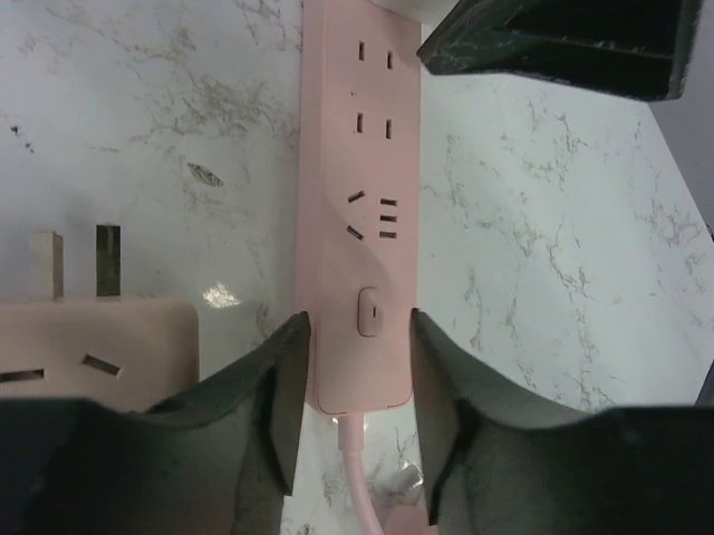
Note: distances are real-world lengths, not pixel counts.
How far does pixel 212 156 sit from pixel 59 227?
56 millimetres

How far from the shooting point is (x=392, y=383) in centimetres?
16.9

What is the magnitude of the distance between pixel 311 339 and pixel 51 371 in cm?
8.0

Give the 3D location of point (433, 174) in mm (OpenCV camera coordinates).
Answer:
(34, -47, 216)

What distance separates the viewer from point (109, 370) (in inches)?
3.80

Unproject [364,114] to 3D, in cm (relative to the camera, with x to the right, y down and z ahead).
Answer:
(0.0, -5.9, 16.5)

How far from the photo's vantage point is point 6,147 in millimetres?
134

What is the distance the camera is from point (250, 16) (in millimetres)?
172

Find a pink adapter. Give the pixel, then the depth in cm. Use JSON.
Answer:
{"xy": [95, 347], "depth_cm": 9.6}

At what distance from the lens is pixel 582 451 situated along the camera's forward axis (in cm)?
3.8

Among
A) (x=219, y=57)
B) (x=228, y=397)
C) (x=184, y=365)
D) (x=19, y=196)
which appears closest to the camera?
(x=228, y=397)

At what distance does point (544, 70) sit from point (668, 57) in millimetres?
38

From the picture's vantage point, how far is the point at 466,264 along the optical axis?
0.740 ft

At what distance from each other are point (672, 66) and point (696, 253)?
304mm

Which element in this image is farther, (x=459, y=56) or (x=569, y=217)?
(x=569, y=217)

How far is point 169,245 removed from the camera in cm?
15.6

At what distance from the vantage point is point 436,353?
0.104 meters

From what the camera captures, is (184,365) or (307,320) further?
(307,320)
